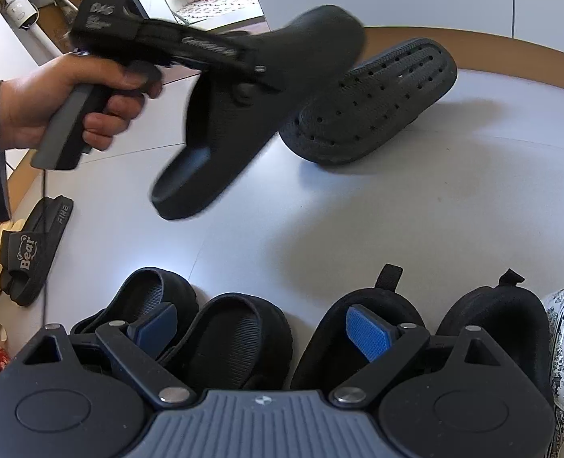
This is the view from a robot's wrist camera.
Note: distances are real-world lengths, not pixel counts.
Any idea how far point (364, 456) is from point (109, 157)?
77.1cm

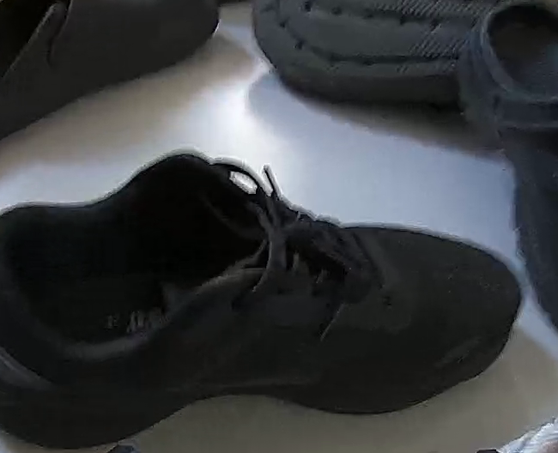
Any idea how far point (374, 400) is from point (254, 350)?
8.7cm

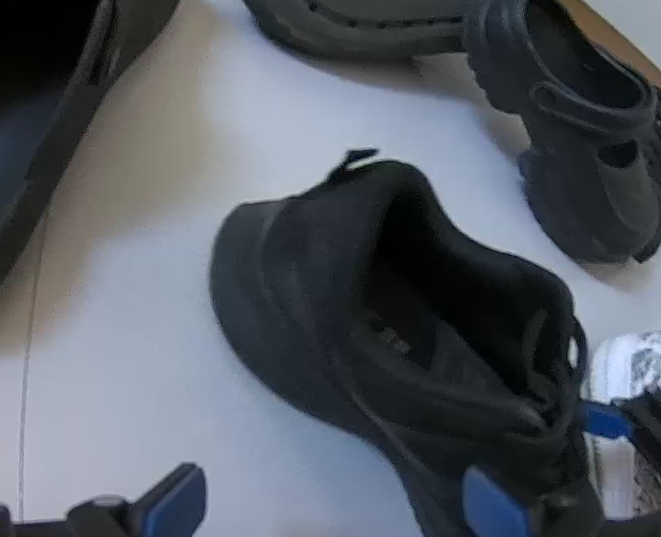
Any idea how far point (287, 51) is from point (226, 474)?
30.3cm

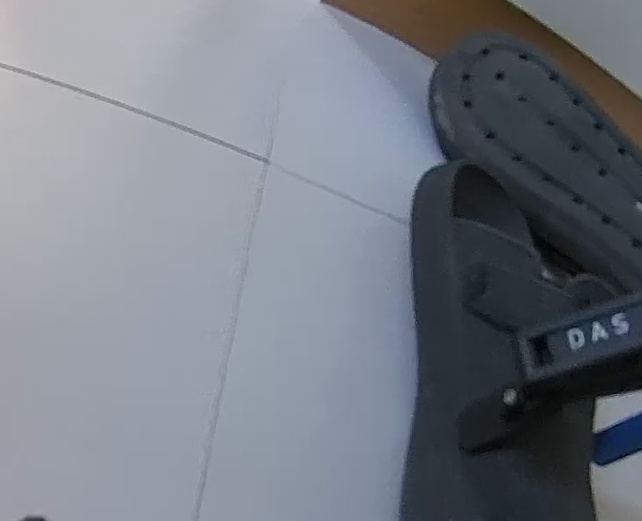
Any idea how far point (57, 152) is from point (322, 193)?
16.0cm

